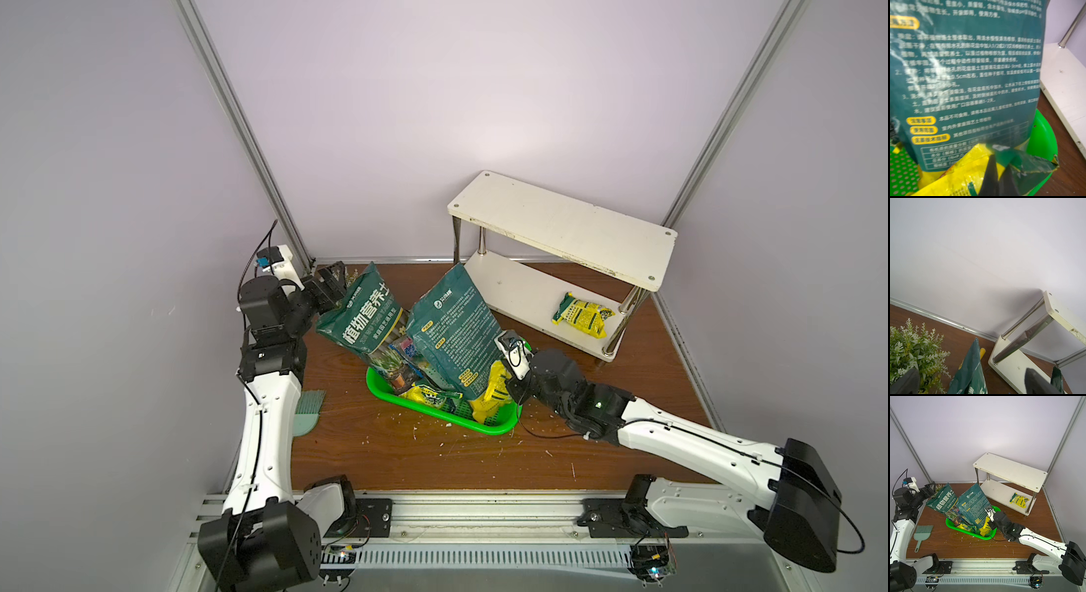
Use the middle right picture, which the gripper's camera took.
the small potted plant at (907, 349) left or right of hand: left
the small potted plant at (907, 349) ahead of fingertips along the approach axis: 10 cm
